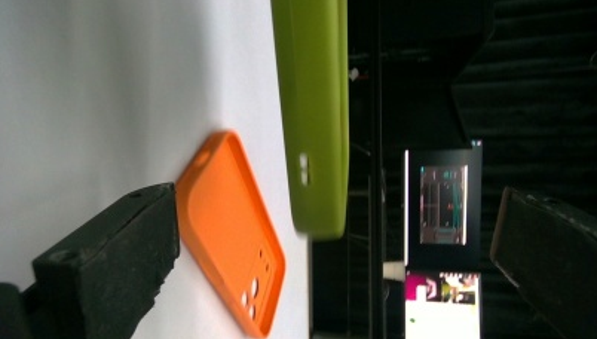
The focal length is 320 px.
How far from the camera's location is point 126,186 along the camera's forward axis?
13.8cm

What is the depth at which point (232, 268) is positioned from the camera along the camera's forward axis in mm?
226

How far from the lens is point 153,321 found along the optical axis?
0.15 meters

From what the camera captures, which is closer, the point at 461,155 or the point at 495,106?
the point at 461,155

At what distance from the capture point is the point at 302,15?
7.0 cm

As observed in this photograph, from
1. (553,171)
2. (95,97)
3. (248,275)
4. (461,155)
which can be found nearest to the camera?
(95,97)

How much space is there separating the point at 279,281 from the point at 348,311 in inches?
58.46

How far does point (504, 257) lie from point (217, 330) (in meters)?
0.19

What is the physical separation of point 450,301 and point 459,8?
1.05 meters

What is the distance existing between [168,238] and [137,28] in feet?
0.36

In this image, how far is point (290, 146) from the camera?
3.30 inches

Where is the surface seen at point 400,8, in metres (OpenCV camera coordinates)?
(0.320, -0.507, 1.005)

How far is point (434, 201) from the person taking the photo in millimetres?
1192

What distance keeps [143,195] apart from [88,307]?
2.8 centimetres

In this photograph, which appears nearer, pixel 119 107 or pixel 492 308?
pixel 119 107

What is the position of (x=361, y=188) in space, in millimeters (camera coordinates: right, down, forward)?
(288, 85, 1468)

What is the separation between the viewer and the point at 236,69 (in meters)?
0.24

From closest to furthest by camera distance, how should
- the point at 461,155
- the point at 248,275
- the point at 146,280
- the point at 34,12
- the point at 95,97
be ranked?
the point at 146,280
the point at 34,12
the point at 95,97
the point at 248,275
the point at 461,155

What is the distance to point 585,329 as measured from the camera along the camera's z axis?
61 mm

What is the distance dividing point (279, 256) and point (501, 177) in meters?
1.38

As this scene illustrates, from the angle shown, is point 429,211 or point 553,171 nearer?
point 429,211

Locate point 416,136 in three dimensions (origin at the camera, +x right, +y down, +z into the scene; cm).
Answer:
(43.2, -12.2, 117.4)

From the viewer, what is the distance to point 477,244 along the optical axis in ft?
3.87
